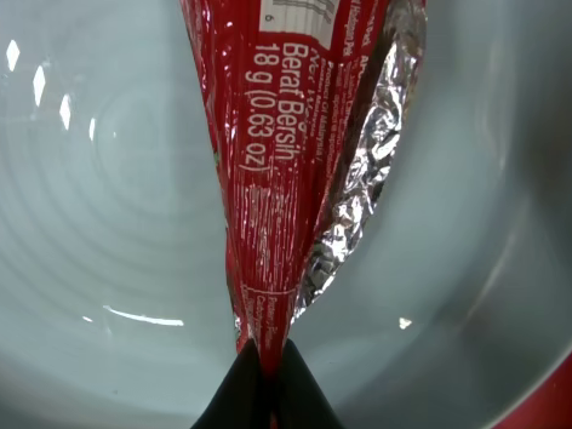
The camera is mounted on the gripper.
Question: What's the camera depth reading for pixel column 97, row 149?
[A] 9 centimeters [B] 14 centimeters [C] 23 centimeters [D] 38 centimeters
Answer: A

Question: Pixel column 238, row 152 or pixel column 352, row 319, which one's closer?
[A] pixel column 352, row 319 [B] pixel column 238, row 152
Answer: B

Question: how far is it pixel column 238, row 152 to pixel column 331, row 274
[A] 5 centimeters [B] 13 centimeters [C] 3 centimeters [D] 8 centimeters
Answer: C

Question: Is pixel column 422, row 400 nearer than 5 centimeters to the camera or not?
[A] Yes [B] No
Answer: B

Question: Tell me the distance from the camera to pixel column 13, row 78.
[A] 8 centimeters [B] 12 centimeters [C] 5 centimeters
Answer: A

Question: How far back from the lens is pixel column 210, row 155?
[A] 9 centimeters [B] 1 centimeter [C] 4 centimeters [D] 2 centimeters
Answer: A

Question: What depth would a depth sensor at the camera report for pixel column 331, row 274?
[A] 4 centimeters [B] 3 centimeters [C] 6 centimeters [D] 8 centimeters
Answer: D

